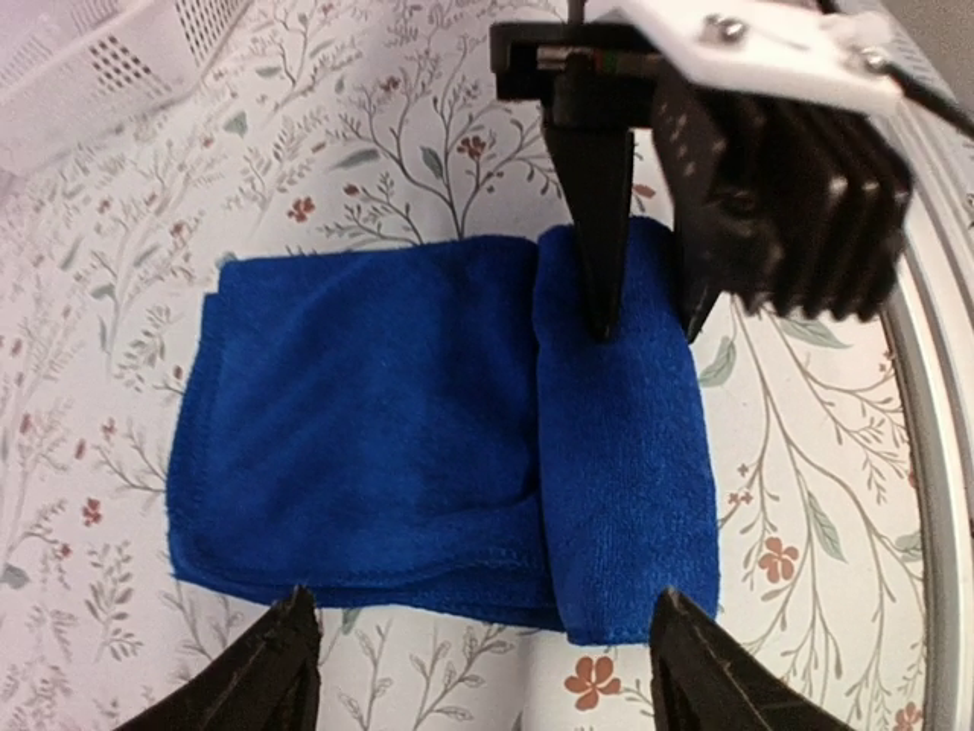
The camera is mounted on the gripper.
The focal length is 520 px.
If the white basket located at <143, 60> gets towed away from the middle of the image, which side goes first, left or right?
Left
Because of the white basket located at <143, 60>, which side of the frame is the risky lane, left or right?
Left
